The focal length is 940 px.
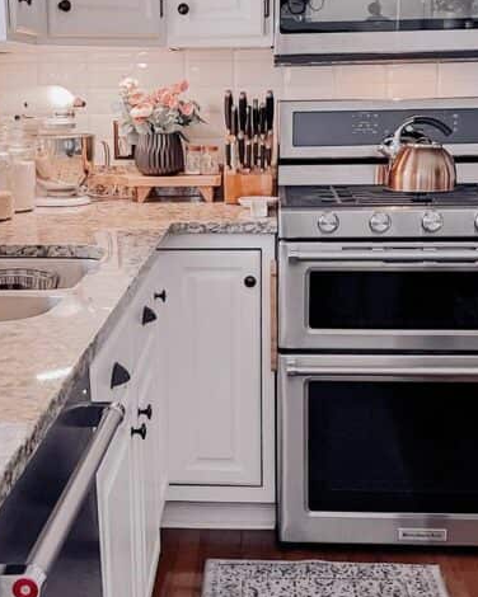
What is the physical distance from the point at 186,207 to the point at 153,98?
1.28 feet

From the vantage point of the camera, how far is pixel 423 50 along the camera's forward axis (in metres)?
2.79

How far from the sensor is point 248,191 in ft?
9.88

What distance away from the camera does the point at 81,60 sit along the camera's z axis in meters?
3.22

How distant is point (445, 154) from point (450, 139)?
0.87 feet

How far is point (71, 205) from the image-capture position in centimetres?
289

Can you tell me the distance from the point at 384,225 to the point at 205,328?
0.59 metres

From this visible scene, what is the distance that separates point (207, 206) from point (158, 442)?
0.82 metres

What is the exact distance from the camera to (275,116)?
3119 mm

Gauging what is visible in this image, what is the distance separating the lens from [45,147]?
2915 mm

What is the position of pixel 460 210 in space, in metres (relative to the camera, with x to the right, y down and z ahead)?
(0.60, -0.24, 2.59)

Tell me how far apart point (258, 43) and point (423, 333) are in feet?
3.43

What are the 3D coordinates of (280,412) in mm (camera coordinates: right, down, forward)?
(118, 329, 2759)

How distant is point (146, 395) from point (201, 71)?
1.42 meters

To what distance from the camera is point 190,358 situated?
2.77 metres

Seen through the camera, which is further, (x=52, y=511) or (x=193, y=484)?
(x=193, y=484)

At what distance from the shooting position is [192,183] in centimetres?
299

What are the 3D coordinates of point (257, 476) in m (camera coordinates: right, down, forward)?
(0.05, 0.53, 2.85)

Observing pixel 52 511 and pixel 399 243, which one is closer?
pixel 52 511

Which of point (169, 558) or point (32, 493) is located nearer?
point (32, 493)

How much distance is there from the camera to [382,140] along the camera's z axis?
311 centimetres
